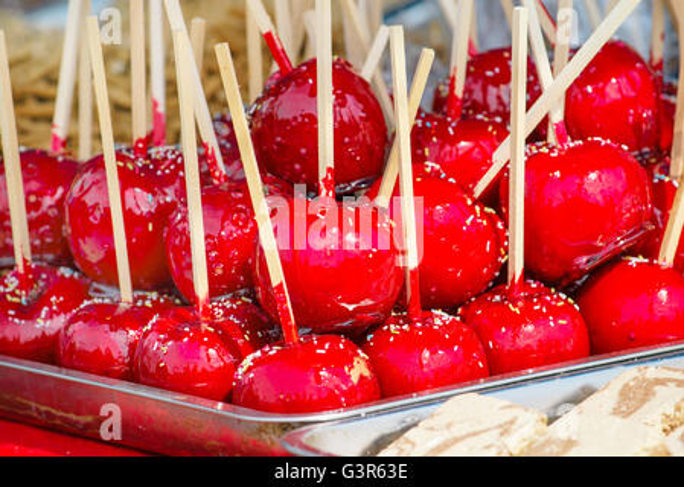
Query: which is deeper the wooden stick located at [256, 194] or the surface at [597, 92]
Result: surface at [597, 92]
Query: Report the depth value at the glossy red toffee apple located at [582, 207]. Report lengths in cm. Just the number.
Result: 74.6
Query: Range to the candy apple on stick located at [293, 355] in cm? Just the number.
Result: 68.5
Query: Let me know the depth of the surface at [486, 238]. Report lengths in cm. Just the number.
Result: 74.9
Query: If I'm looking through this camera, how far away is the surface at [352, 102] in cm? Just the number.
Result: 77.9
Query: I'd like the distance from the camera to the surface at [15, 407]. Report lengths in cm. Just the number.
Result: 75.5
